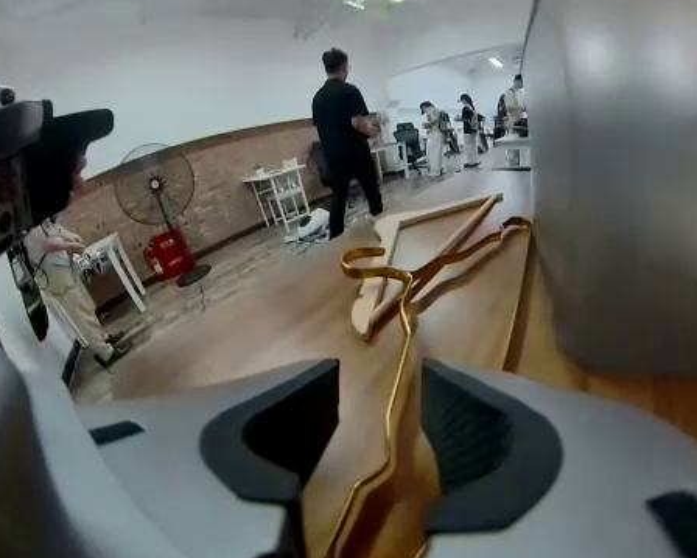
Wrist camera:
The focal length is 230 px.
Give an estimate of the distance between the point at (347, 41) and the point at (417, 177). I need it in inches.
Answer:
~113.6in.
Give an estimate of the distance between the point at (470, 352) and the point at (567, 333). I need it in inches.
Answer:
~2.9in.
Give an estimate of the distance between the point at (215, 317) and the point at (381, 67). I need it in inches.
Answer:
~208.3in.
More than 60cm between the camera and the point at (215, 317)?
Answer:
Nope.
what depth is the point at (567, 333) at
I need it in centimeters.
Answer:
~12.5cm.
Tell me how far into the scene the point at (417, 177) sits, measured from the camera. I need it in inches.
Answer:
~161.0in.
